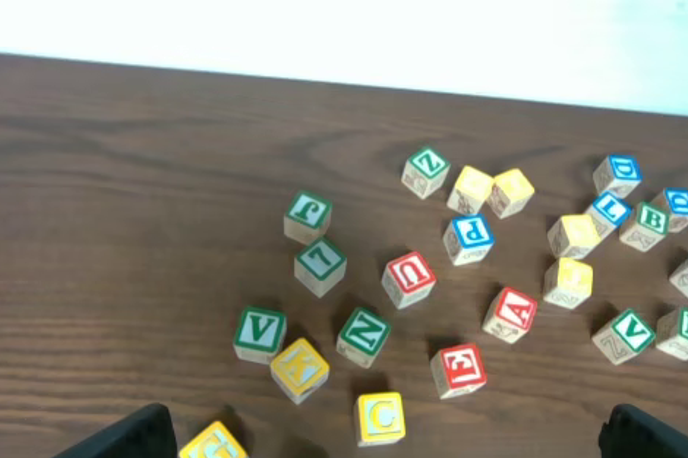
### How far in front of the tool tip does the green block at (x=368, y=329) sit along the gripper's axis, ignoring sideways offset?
21.9 cm

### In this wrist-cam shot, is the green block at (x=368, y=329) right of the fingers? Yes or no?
no

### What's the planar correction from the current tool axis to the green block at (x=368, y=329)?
left 1.2 cm / down 12.3 cm

